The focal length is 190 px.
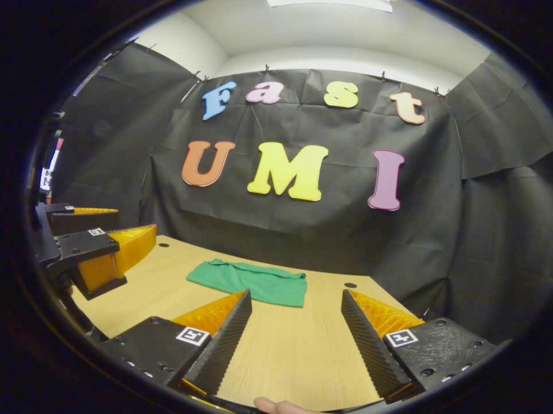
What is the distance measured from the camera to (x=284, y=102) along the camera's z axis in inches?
35.92

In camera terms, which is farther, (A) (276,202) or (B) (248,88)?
(B) (248,88)

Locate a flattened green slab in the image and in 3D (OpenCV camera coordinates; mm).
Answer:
(249,282), at (-103, 298, 591)

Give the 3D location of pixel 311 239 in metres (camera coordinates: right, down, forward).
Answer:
(0.155, 0.166, 0.803)

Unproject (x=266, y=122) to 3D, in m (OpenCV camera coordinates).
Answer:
(-0.069, -0.530, 0.925)

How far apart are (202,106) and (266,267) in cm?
121.4

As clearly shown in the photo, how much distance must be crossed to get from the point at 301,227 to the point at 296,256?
0.160 metres

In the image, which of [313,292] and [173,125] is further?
[173,125]

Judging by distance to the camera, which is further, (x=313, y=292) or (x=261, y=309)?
(x=313, y=292)

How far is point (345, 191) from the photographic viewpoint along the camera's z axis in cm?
76.6

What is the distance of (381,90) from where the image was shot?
0.766 m

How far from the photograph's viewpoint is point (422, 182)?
0.667 m

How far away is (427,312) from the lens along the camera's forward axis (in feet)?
1.791

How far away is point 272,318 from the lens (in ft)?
1.286

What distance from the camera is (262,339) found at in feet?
0.986

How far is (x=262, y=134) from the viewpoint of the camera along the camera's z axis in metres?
0.924

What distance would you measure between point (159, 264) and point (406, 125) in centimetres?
137.7

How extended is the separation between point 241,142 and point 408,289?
4.018 feet
